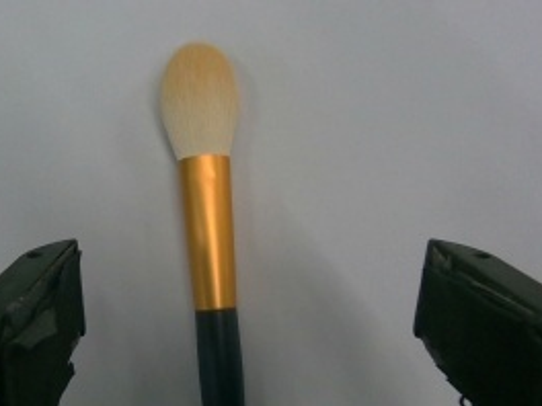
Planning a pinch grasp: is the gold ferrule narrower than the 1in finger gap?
Yep.
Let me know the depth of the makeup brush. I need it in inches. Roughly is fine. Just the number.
5
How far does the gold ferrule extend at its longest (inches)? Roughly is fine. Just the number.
2
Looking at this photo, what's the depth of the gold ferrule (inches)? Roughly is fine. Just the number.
5
